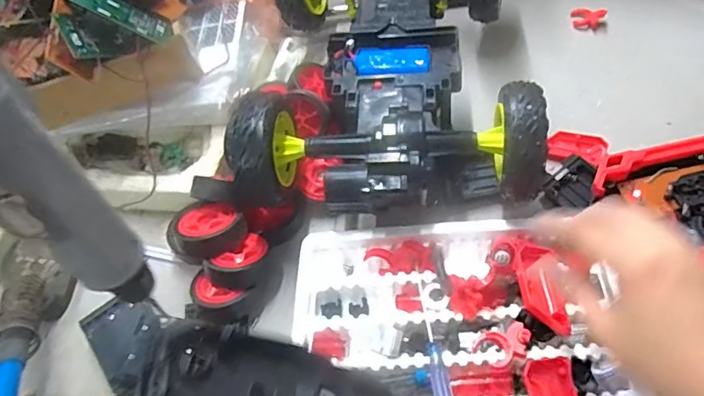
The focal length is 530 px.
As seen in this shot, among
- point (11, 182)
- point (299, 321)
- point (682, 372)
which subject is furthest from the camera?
point (299, 321)

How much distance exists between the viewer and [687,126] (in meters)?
0.503

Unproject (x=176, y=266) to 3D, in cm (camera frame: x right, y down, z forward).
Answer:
(-16.0, 6.2, 50.7)

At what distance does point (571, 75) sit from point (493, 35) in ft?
0.348

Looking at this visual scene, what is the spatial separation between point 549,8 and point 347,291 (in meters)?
0.439

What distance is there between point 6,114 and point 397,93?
0.313 meters

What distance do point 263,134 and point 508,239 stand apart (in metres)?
0.214

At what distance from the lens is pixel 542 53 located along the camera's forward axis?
59.0 centimetres

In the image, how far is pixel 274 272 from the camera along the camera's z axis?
1.578ft

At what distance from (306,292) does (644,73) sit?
433mm

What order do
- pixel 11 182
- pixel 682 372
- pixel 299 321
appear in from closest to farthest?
pixel 11 182 → pixel 682 372 → pixel 299 321

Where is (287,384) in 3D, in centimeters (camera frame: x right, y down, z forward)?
(-3.9, 11.6, 34.4)

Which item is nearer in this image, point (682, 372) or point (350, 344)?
point (682, 372)

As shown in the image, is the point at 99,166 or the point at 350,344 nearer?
the point at 350,344

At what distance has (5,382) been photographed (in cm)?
36.7

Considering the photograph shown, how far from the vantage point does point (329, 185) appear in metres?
0.421

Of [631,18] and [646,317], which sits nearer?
[646,317]

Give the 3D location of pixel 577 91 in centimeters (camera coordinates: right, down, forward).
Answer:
(24.8, -11.6, 55.1)

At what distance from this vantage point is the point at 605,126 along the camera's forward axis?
519mm

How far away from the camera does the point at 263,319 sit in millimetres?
469

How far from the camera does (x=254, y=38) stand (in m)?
0.581

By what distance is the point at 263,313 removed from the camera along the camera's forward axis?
1.546ft

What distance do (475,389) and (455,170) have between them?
0.198m
